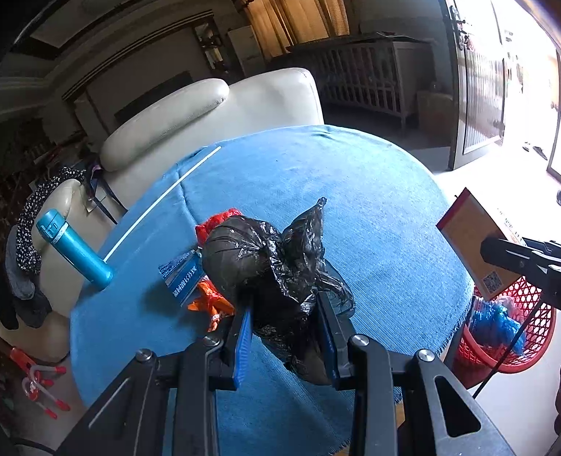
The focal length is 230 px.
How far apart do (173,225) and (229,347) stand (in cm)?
44.3

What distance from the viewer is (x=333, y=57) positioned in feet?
5.530

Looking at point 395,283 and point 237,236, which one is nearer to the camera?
point 237,236

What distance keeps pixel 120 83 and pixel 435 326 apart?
508.0 cm

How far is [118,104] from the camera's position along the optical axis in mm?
2976

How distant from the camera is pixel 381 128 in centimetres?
176.3

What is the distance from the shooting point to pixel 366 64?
1449mm

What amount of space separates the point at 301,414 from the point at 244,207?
34.5 centimetres

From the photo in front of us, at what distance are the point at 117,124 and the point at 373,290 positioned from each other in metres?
4.895

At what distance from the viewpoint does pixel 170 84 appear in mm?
3298

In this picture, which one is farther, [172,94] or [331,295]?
[172,94]

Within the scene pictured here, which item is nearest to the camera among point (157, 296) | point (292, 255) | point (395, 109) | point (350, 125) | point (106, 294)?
point (292, 255)

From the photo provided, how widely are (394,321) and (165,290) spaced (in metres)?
0.331

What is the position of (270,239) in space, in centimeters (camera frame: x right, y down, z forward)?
(-0.5, 0.6, 11.2)

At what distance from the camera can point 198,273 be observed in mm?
283

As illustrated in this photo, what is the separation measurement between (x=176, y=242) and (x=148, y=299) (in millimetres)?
129

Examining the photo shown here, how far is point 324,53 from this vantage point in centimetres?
173.9

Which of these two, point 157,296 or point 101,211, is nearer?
point 157,296

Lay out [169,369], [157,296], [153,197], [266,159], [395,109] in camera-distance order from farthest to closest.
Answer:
1. [395,109]
2. [153,197]
3. [266,159]
4. [157,296]
5. [169,369]

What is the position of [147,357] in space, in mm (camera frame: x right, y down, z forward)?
(-47, 45, 59)

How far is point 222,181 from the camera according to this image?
52.1 cm

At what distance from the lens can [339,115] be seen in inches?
86.49

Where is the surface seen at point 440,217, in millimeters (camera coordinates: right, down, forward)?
(231, -19, 263)
